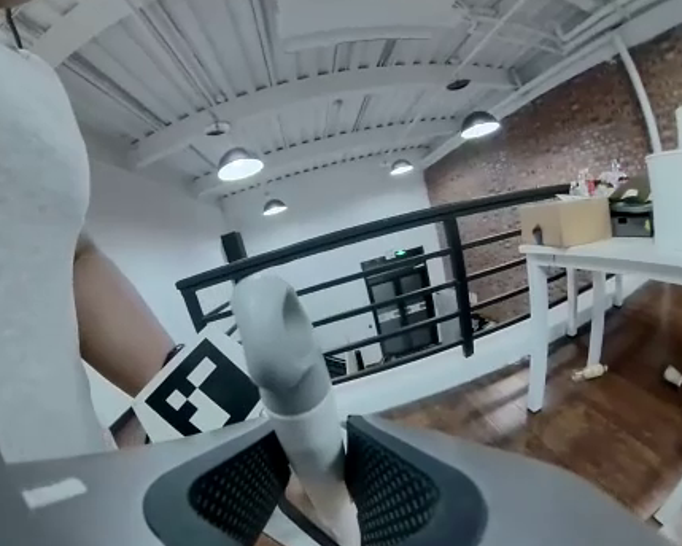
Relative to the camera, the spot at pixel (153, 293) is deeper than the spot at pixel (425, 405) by 1.25 m.
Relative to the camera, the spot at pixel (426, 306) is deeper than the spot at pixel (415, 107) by 3.30 m.
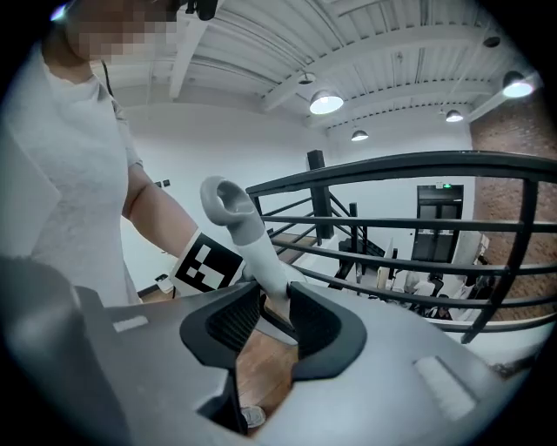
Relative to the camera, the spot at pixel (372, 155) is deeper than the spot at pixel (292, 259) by 2.59 m.
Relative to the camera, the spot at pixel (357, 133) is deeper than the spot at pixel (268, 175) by 0.51 m.
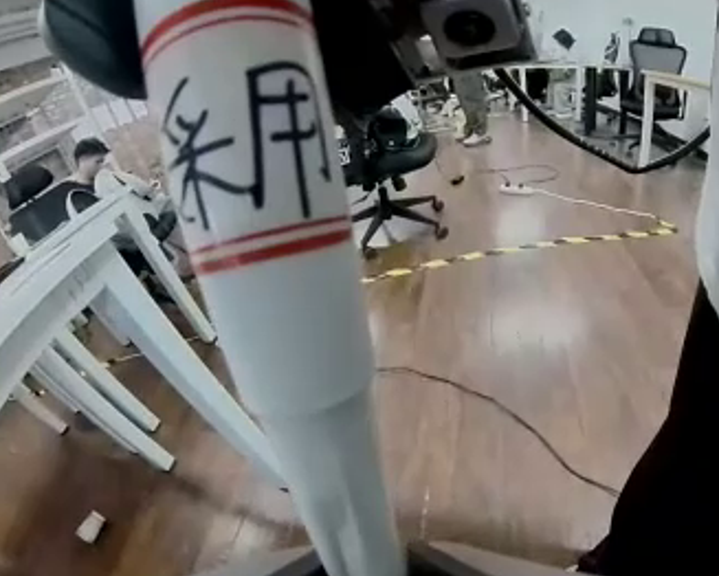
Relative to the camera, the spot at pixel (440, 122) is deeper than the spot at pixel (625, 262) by 2.86 m.
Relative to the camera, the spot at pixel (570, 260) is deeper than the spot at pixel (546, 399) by 0.51 m.
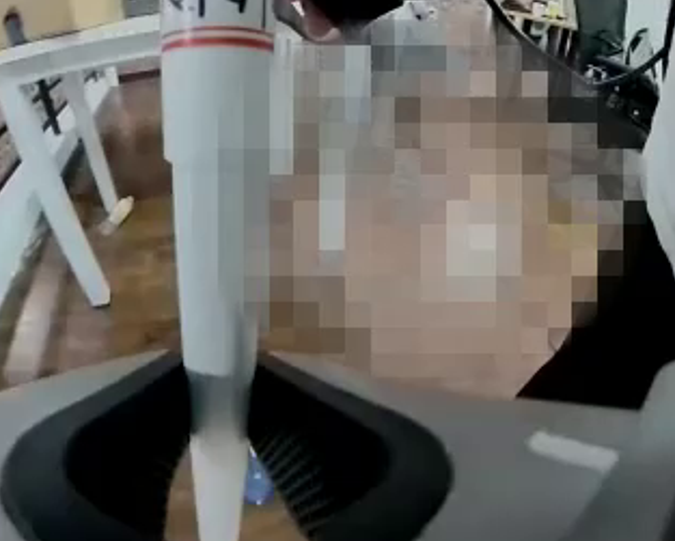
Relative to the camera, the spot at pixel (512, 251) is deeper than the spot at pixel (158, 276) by 0.32 m.
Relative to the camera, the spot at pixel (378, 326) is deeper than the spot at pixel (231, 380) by 0.88 m.
